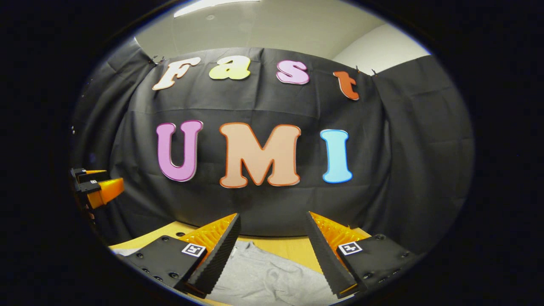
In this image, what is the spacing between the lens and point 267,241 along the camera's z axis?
1.815ft

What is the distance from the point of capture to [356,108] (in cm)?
73.2

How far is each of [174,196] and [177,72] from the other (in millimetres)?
806

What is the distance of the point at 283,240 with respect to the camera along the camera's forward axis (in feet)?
1.860

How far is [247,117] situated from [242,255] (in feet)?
2.289

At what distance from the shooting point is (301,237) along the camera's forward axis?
1.914 feet

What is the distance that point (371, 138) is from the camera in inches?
27.28

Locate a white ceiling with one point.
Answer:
(263, 29)

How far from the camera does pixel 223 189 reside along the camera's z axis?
23.00 inches

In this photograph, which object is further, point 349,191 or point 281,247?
point 349,191

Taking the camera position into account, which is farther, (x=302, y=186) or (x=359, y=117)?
(x=359, y=117)

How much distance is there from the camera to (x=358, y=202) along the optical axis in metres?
0.599

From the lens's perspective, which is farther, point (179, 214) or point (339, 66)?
point (339, 66)

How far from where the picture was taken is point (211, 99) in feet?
1.931

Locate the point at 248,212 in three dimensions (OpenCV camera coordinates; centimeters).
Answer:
(-11.4, 30.1, 59.0)

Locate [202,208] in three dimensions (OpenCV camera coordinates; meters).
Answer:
(-0.348, 0.294, 0.567)

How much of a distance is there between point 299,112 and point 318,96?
0.646ft

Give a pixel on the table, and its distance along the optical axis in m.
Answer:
(293, 246), 0.507 m

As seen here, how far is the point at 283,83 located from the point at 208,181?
2.332 feet
